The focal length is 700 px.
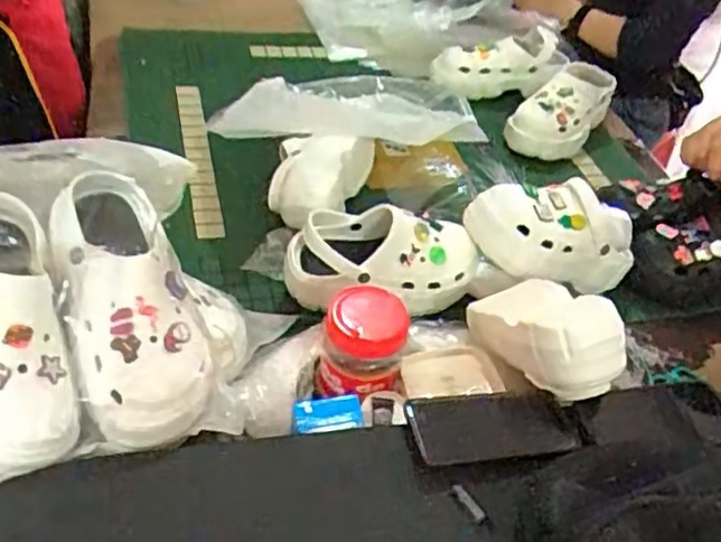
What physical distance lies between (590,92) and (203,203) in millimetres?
697

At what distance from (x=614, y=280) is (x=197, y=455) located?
1.985 feet

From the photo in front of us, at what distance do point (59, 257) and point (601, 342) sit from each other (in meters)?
0.513

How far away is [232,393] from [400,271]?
0.272 meters

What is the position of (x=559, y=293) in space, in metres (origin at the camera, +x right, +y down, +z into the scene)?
(0.226, 0.026, 0.798)

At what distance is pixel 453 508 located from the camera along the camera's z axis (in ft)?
1.982

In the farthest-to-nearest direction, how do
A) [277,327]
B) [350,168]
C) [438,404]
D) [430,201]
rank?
[430,201] > [350,168] > [277,327] > [438,404]

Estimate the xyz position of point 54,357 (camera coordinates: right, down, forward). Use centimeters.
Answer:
(-26.1, 7.4, 60.0)

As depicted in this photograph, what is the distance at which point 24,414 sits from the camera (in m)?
0.572

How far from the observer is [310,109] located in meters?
0.903

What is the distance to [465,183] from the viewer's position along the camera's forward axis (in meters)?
1.066

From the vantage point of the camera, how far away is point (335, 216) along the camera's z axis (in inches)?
33.68

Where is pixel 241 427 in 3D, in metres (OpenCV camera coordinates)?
(-0.112, 0.147, 0.662)

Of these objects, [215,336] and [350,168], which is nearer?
[215,336]

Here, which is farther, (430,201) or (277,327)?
(430,201)

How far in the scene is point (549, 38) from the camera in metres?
1.296

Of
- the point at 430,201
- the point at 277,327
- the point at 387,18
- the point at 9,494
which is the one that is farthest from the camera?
the point at 387,18

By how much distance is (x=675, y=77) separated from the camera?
1526 millimetres

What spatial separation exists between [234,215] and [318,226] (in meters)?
0.174

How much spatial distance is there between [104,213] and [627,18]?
3.640ft

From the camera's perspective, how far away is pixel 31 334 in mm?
586

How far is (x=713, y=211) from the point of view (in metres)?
0.955

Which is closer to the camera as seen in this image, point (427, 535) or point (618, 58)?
point (427, 535)
